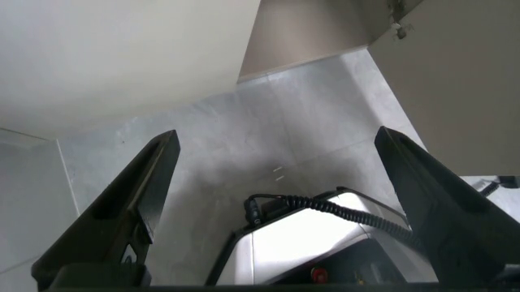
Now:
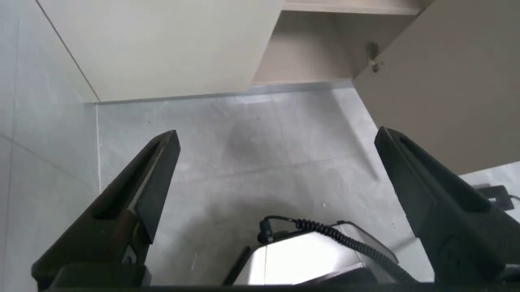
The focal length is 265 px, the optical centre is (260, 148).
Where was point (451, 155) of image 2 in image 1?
[505, 154]
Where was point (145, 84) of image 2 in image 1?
[98, 115]
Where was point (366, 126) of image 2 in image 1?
[386, 97]
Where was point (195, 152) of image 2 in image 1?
[184, 167]
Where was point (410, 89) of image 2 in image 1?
[452, 66]
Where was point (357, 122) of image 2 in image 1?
[376, 94]
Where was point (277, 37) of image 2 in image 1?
[264, 5]
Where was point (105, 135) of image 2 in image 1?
[74, 167]
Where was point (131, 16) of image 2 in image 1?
[19, 66]
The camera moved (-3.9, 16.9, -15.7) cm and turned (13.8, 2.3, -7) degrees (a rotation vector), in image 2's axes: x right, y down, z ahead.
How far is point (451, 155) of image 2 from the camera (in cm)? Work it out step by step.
Same point in image 1: (505, 154)
Lens distortion: small
With the camera's turn undone = (505, 154) rotated by (-13.8, -2.3, 7) degrees = (491, 248)
Disparity in y = 248 - 155 = 93 px
Pixels from centre = 248 - 148 = 100 px
Depth = (focal length · move down - pixels from centre · move ahead) / disparity = (265 · 16.9 - 100 · (-15.7)) / 93 = (4478.5 - (-1570)) / 93 = 6048.5 / 93 = 65.0 cm
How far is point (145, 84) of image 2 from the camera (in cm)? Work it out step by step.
Same point in image 1: (98, 115)
Lens distortion: small
With the camera's turn undone = (98, 115) rotated by (-13.8, -2.3, 7) degrees = (86, 158)
Disparity in y = 158 - 84 = 74 px
Pixels from centre = 158 - 148 = 10 px
Depth = (focal length · move down - pixels from centre · move ahead) / disparity = (265 · 16.9 - 10 · (-15.7)) / 74 = (4478.5 - (-157)) / 74 = 4635.5 / 74 = 62.6 cm
